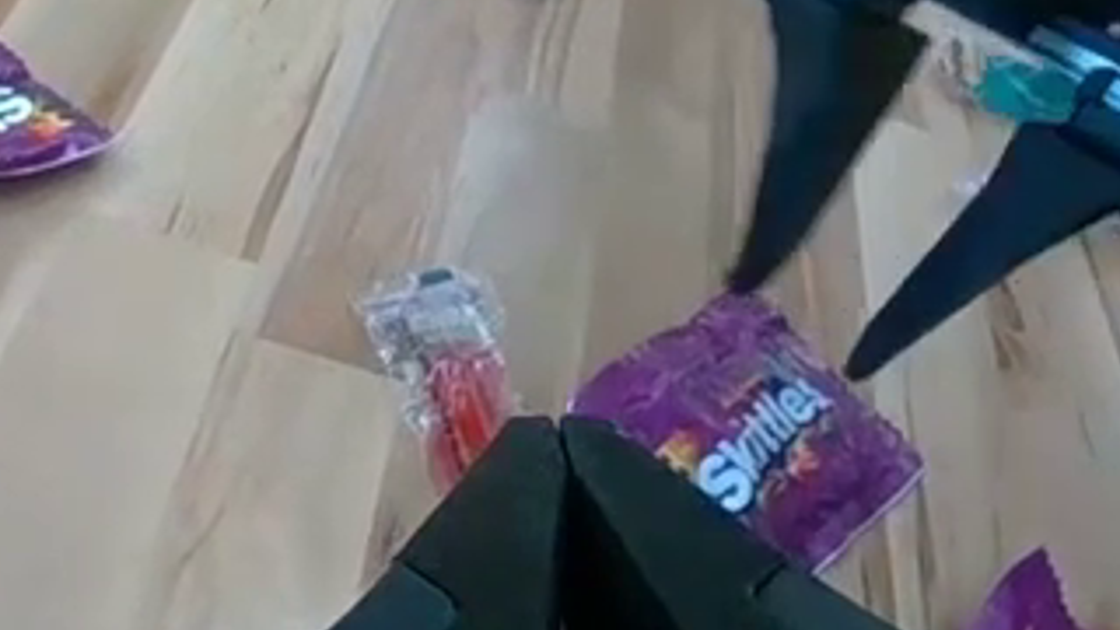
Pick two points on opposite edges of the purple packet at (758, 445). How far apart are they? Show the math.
Physical size: about 7.2 cm
Edges: (653, 339), (853, 540)
Size in pixels = sqrt((853 - 653)^2 + (540 - 339)^2) = 284 px
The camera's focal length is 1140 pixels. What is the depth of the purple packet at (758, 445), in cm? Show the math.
Depth = focal length * physical size / size in pixels = 1140 * 7.2 / 284 = 28.9 cm
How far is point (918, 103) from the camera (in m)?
0.419
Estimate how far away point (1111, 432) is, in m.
0.340
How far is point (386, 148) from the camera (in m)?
0.328
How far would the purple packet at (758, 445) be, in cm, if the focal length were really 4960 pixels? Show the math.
Depth = focal length * physical size / size in pixels = 4960 * 7.2 / 284 = 125.7 cm
